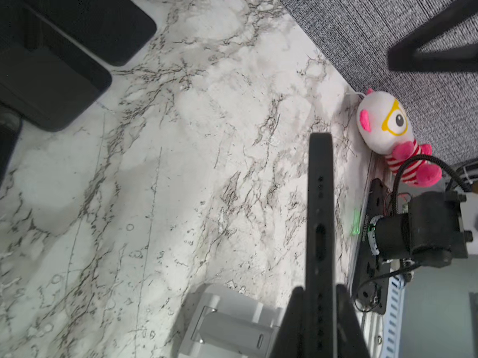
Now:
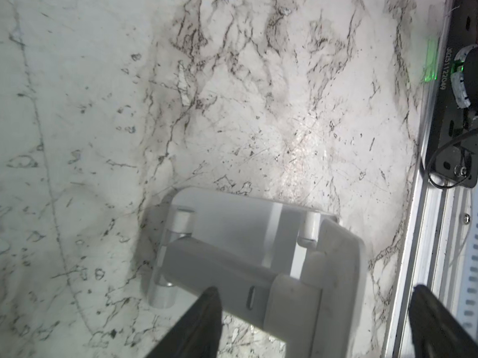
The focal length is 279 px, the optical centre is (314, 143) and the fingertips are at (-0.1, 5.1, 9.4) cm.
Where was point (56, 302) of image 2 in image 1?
[125, 350]
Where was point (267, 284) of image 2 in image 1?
[269, 333]
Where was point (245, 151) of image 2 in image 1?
[246, 265]
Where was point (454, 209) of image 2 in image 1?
[371, 331]
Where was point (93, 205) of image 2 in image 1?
[161, 286]
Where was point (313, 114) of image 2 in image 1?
[286, 247]
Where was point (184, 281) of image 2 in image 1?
[215, 336]
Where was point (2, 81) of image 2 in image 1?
[141, 208]
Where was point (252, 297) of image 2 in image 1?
[260, 341]
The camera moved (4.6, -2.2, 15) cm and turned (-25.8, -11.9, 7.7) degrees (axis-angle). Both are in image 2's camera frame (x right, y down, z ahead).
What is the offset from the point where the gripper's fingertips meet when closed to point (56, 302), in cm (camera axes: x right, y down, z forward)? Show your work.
Match in image 1: (125, 350)
Lens distortion: small
With the camera's turn undone = (125, 350) rotated by (25.8, 11.9, -7.7) degrees = (240, 200)
Parallax in x = 240 - 56 = 184 px
Pixels from centre = 240 - 314 = -74 px
Depth = (focal length * move right - pixels from centre * move ahead) / parallax = (279 * 4.6 - (-74) * 15) / 184 = (1283.4 - (-1110)) / 184 = 2393.4 / 184 = 13.0 cm
Right of the camera ~ -12.1 cm
Down from the camera ~ 6.9 cm
Offset = (right, down, depth) - fingertips = (-12.1, 6.9, 13.0) - (-0.1, 5.1, 9.4) = (-12.0, 1.8, 3.6) cm
Between the fingers? no
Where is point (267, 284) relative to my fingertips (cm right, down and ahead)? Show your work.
Match in image 1: (269, 333)
Lens distortion: small, but non-square pixels can throw off triangulation
Estimated depth ~ 10.9 cm
Right of the camera ~ -1.8 cm
Down from the camera ~ 5.1 cm
Offset = (right, down, depth) - fingertips = (-1.8, 5.1, 10.9) - (-0.1, 5.1, 9.4) = (-1.7, 0.0, 1.5) cm
Between the fingers? maybe
